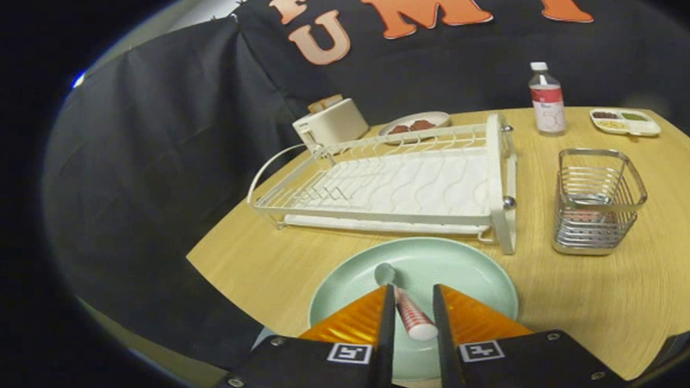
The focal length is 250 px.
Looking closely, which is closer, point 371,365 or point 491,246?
point 371,365

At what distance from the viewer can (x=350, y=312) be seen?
0.111m

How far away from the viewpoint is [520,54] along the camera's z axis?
1.514 feet

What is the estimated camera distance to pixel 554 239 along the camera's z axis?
18.1 centimetres

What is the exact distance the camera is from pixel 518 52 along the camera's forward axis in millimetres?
462

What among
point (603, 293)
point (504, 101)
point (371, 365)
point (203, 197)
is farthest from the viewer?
point (203, 197)

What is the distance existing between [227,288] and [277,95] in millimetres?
853

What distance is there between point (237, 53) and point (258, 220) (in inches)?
32.81

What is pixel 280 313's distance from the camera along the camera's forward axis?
11.97 inches

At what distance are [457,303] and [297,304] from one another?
0.252 metres

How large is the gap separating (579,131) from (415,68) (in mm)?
522

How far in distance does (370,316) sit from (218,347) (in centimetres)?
121.7

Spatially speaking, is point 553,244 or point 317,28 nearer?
point 553,244

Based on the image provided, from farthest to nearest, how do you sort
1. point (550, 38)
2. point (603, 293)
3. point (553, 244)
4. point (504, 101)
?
point (504, 101) → point (550, 38) → point (553, 244) → point (603, 293)

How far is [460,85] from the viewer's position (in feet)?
2.086

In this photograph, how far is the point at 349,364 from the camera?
0.067 m

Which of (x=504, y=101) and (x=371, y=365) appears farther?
(x=504, y=101)

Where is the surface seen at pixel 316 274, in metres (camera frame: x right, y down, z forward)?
(-0.044, 0.112, 0.336)

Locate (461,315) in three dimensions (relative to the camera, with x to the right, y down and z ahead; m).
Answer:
(0.051, 0.056, 0.094)

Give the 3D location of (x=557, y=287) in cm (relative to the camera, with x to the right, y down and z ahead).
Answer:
(19.2, 8.5, 14.8)

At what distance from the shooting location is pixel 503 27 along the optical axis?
441mm

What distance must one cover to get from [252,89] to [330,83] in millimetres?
379

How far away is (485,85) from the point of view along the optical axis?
1.923 ft
